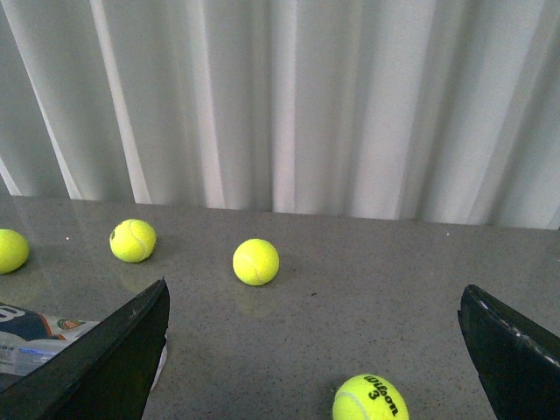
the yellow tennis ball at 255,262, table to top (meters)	0.06
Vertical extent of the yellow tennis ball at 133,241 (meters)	0.07
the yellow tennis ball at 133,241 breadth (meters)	0.07
